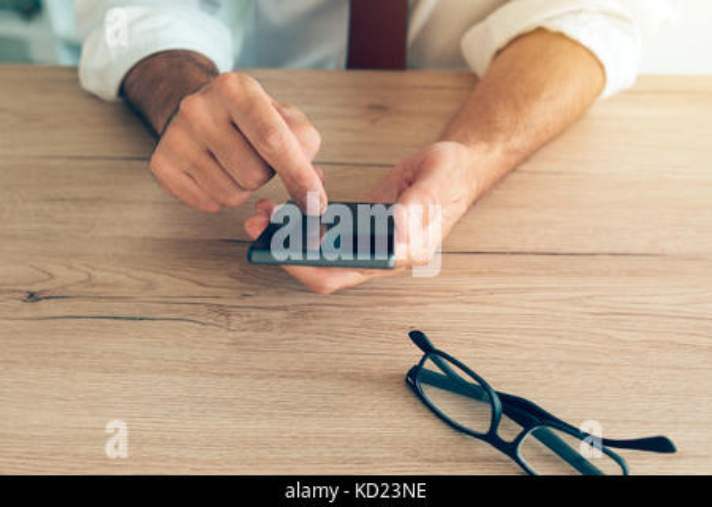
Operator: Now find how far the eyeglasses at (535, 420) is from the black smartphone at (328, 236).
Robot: 19.0 cm
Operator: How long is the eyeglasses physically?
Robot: 15.9 cm
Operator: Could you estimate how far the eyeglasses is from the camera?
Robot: 49.5 cm
